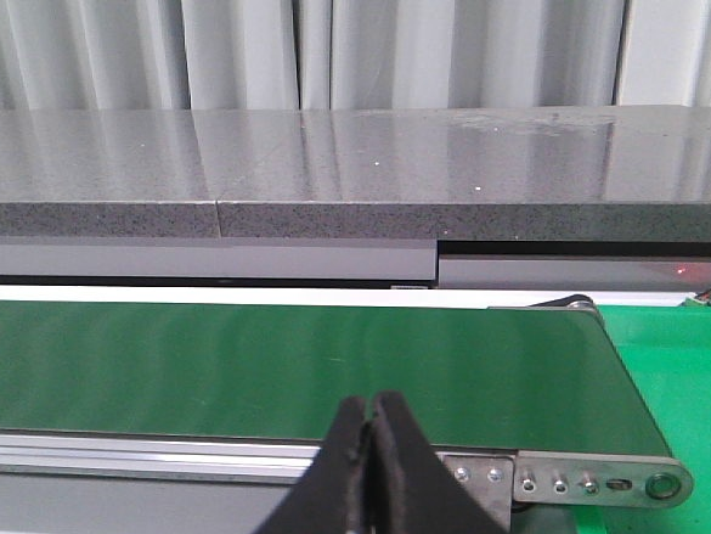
How much reach is still needed along the approach axis to get level with the green belt at pixel (283,370), in inches? Answer: 8.7 inches
how much left or right till im lined up with the green belt at pixel (283,370)
Use inches. Answer: Left: 2.1 inches
